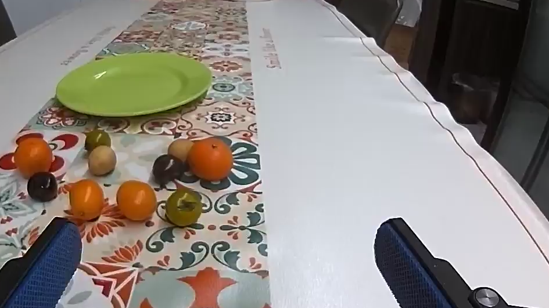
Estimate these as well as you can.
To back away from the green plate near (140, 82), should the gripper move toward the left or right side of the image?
Right
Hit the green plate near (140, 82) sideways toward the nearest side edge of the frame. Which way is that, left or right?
Left
